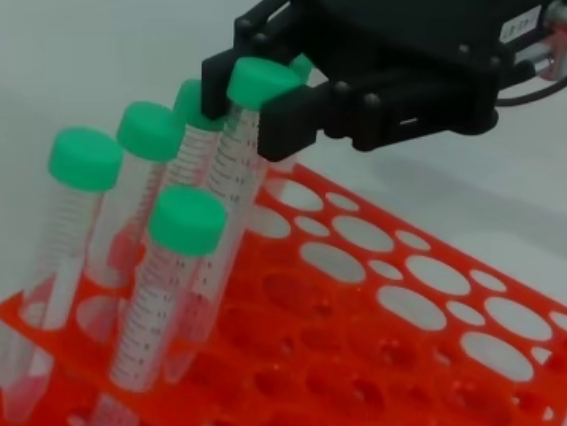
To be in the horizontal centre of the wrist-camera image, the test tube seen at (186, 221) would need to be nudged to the right.
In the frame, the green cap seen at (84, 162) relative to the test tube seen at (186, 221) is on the left.
